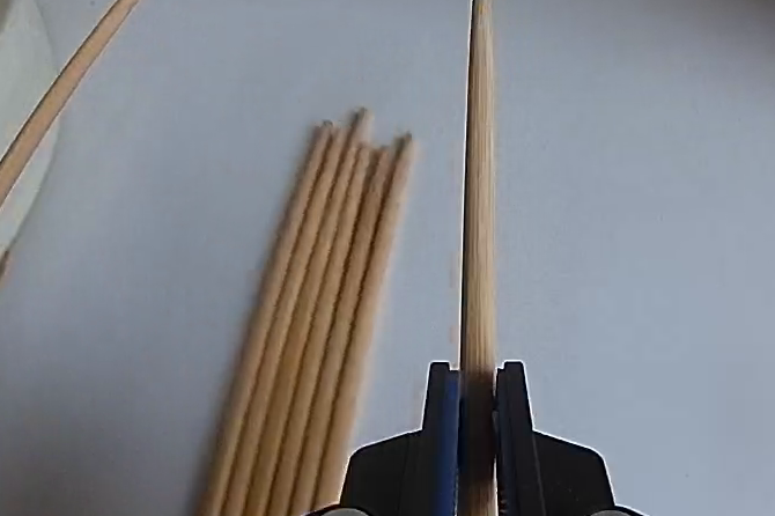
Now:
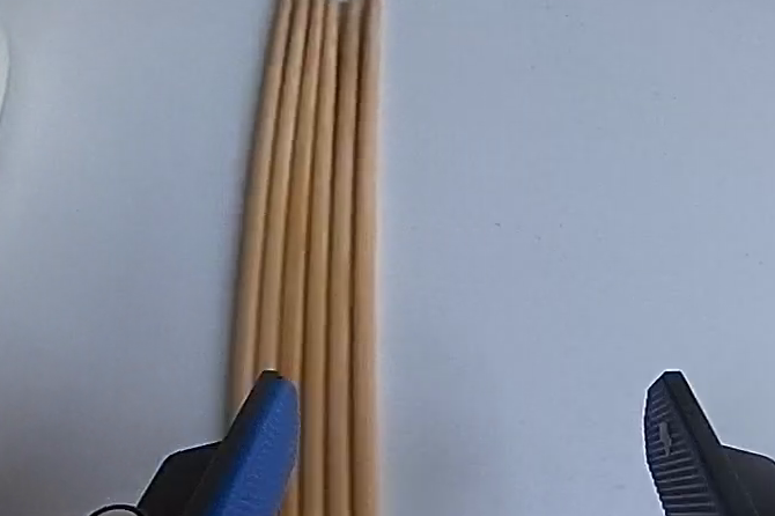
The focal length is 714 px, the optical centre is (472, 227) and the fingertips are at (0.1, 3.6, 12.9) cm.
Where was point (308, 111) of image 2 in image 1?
[320, 260]
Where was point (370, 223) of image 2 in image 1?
[354, 386]
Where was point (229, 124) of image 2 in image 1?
[246, 256]
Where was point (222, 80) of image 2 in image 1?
[250, 206]
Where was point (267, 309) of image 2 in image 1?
[247, 445]
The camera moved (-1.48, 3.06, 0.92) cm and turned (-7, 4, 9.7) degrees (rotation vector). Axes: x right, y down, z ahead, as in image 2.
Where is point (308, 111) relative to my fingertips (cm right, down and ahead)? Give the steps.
Match in image 1: (320, 260)
Lens distortion: small
Corrected for the turn = (320, 260) rotated by (7, -4, -9.7) degrees = (268, 203)
Shift in y = 203 - 111 = 92 px
Pixels from centre = 203 - 227 = -24 px
Depth = (focal length × move down - pixels from centre × move ahead) / shift = (714 × 3.06 - (-24) × 0.92) / 92 = (2184.84 - (-22.08)) / 92 = 2206.92 / 92 = 24.0 cm
Right of the camera ≈ -5.6 cm
Down from the camera ≈ -4.0 cm
From the fingertips = (right, down, depth) - fingertips = (-5.6, -4.0, 24.0) - (0.1, 3.6, 12.9) = (-5.7, -7.6, 11.1) cm
Between the fingers? no
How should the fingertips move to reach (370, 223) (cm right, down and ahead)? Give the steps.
Match in image 1: (354, 386)
Lens distortion: small
Corrected for the turn = (354, 386) rotated by (7, -4, -9.7) degrees = (326, 320)
Shift in y = 320 - 223 = 97 px
Pixels from centre = 320 - 227 = 93 px
Depth = (focal length × move down - pixels from centre × move ahead) / shift = (714 × 3.06 - 93 × 0.92) / 97 = (2184.84 - 85.56) / 97 = 2099.28 / 97 = 21.6 cm
Right of the camera = (x - centre x) × depth / focal length = (370 - 472) × 21.6 / 714 = -3.1 cm
Down from the camera = (y - centre y) × depth / focal length = (223 - 227) × 21.6 / 714 = -0.1 cm
From the fingertips = (right, down, depth) - fingertips = (-3.1, -0.1, 21.6) - (0.1, 3.6, 12.9) = (-3.2, -3.7, 8.7) cm
Between the fingers? no
